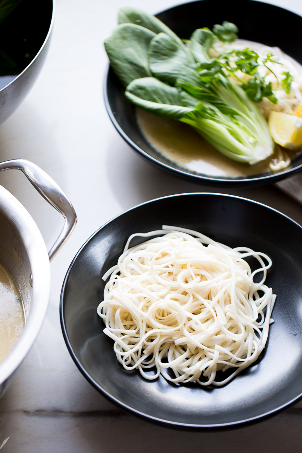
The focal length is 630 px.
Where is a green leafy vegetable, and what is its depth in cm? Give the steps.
Position in the image: (191, 83)
Edge pixels: (117, 27), (273, 144)
Span in pixels = sqrt((273 - 117)**2 + (144 - 27)**2) = 195 px
True span ~ 18.2 cm
Depth = focal length * true span / span in pixels = 630 * 18.2 / 195 = 58.8 cm
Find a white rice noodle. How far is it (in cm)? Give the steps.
Position in the image: (187, 307)
Edge pixels: (104, 296), (270, 318)
Span in pixels = sqrt((270 - 104)**2 + (318 - 296)**2) = 167 px
True span ~ 12.6 cm
Depth = focal length * true span / span in pixels = 630 * 12.6 / 167 = 47.5 cm
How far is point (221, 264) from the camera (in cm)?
48.2
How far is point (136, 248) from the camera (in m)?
0.50
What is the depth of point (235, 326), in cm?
46.8
